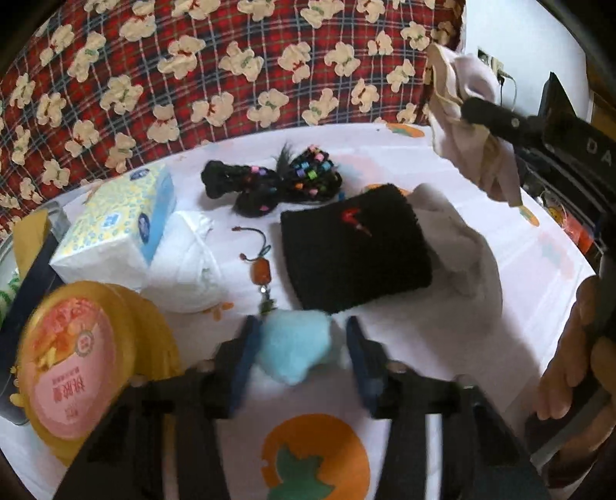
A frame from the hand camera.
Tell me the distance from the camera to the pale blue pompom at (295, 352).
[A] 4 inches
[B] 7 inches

[A]

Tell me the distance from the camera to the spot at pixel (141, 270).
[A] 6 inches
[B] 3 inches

[A]

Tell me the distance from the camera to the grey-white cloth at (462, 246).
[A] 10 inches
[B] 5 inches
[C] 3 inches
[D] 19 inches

[B]

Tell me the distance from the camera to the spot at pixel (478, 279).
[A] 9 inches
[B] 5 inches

[B]

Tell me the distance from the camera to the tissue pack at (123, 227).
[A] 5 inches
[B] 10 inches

[A]

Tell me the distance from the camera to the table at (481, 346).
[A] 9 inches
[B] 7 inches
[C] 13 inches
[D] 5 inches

[D]

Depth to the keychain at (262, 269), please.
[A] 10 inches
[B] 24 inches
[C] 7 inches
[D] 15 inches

[C]

